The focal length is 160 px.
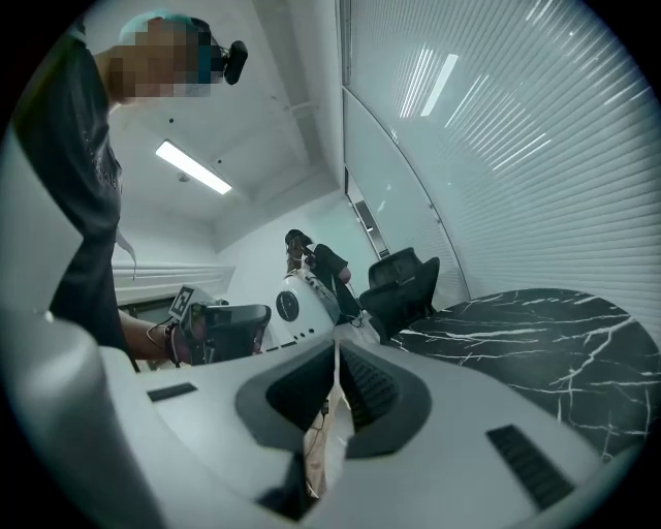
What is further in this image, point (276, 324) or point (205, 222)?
point (205, 222)

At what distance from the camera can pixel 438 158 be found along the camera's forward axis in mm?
565

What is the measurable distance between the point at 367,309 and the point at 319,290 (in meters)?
0.287

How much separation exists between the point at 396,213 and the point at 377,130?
2.195 ft

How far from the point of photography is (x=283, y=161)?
275.0cm

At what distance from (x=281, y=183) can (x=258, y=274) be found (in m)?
1.959

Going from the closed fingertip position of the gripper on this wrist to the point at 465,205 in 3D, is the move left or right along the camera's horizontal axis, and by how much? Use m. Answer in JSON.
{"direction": "right", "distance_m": 0.586}

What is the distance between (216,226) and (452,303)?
4338 millimetres

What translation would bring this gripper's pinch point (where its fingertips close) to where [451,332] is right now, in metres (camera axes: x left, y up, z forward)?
(-0.399, -0.182, 0.318)

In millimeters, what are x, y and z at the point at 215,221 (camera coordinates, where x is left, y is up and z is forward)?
(2817, 960, 3090)

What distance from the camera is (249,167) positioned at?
2.450 m

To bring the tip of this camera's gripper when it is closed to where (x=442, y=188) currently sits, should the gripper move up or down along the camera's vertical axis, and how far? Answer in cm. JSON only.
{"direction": "up", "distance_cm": 42.0}

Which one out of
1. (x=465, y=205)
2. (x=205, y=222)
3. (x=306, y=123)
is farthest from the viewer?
(x=205, y=222)

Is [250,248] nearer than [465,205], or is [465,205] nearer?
[465,205]

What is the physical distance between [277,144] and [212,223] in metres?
2.376

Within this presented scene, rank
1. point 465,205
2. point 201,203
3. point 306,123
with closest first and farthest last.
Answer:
1. point 465,205
2. point 306,123
3. point 201,203

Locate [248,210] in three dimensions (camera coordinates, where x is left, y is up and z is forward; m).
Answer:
(1.865, 1.124, 3.023)

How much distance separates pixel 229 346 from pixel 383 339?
3.474 feet

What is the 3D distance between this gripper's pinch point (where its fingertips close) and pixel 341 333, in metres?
0.914

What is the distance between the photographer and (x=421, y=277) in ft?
2.543

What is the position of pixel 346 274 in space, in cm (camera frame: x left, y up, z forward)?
(-7.6, -7.8, 100.6)

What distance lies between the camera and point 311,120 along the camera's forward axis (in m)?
2.049

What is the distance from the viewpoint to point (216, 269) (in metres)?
2.545

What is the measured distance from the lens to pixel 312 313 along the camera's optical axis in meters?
0.803

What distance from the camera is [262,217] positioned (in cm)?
298.1

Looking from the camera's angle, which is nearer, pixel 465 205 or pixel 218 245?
pixel 465 205

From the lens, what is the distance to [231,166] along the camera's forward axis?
219.8cm
